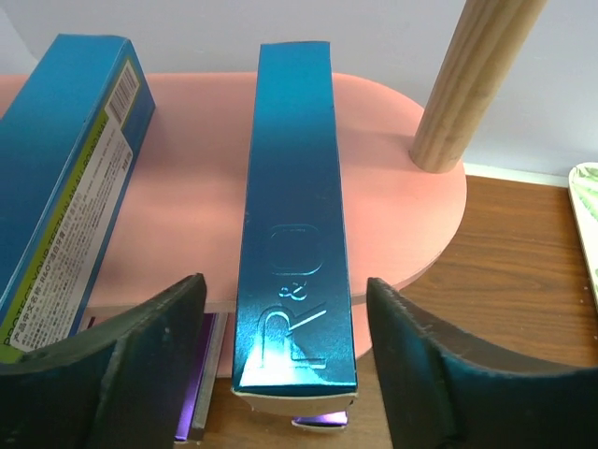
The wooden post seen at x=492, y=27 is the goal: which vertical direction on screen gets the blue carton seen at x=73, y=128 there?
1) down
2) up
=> 2
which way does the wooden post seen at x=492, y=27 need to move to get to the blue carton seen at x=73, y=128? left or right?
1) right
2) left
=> 2
